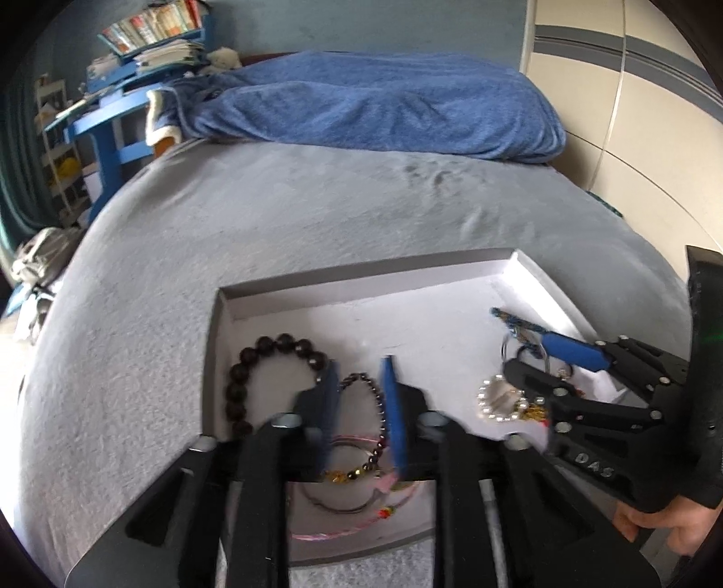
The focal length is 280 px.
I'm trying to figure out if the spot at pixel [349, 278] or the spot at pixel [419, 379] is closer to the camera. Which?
I'd say the spot at pixel [419, 379].

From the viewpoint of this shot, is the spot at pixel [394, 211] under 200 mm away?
no

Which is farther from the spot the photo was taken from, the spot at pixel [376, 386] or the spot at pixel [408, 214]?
I think the spot at pixel [408, 214].

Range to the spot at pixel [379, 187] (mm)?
About 432 mm from the camera.

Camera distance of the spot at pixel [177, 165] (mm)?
That's 454 mm.

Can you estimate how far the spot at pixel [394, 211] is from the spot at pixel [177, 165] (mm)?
~479 mm

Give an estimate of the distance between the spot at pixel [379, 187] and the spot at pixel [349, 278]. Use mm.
About 268 mm.

